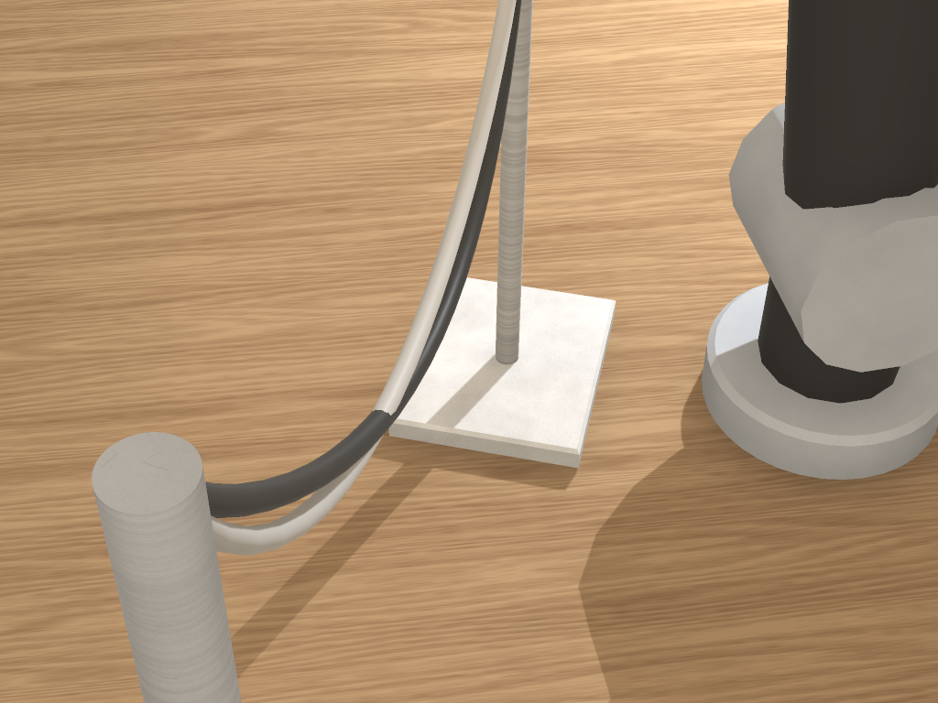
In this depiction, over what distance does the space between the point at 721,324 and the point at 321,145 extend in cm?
32.9

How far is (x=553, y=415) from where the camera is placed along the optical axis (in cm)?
88.6

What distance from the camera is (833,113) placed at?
73.9 centimetres

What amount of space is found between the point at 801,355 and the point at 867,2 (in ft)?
0.738

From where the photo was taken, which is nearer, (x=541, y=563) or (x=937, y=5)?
(x=937, y=5)

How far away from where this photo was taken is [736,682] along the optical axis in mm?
777

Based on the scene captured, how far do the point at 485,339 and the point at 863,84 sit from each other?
292 mm

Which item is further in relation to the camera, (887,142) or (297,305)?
(297,305)

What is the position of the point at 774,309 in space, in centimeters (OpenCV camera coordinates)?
(16.5, -2.3, 85.8)

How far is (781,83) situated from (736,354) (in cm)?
32.9

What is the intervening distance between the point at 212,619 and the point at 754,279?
0.668 metres

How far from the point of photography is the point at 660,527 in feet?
2.780

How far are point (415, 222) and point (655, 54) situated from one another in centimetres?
26.2

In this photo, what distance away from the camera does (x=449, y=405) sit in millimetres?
891

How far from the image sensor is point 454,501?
0.860 metres

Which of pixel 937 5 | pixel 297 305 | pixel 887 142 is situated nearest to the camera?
pixel 937 5

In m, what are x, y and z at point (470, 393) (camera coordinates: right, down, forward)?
(0.001, 0.024, 0.898)

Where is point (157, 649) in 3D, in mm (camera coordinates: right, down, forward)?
(-74, 71, 377)

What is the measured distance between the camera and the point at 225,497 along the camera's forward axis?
1.304ft

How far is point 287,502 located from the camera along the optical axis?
0.461m

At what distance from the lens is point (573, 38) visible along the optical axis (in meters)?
1.186

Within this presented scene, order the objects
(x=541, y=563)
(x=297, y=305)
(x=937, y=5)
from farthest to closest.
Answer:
(x=297, y=305), (x=541, y=563), (x=937, y=5)
